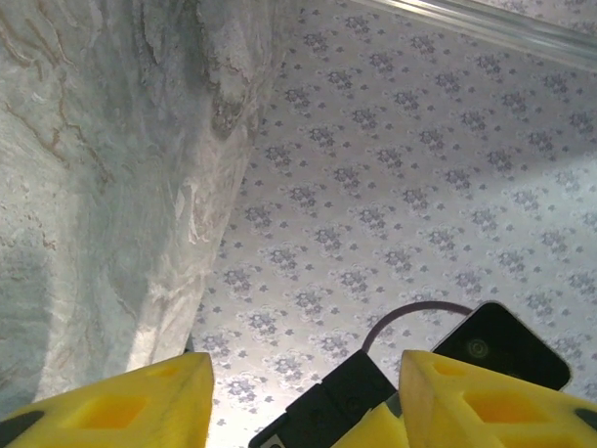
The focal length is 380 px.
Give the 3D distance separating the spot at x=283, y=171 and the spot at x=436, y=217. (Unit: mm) 284
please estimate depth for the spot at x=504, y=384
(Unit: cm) 7.1
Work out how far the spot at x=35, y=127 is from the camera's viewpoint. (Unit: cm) 15.8
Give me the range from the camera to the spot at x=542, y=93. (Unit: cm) 71.2
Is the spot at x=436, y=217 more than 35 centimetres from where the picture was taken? Yes
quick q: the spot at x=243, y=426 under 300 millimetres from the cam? No
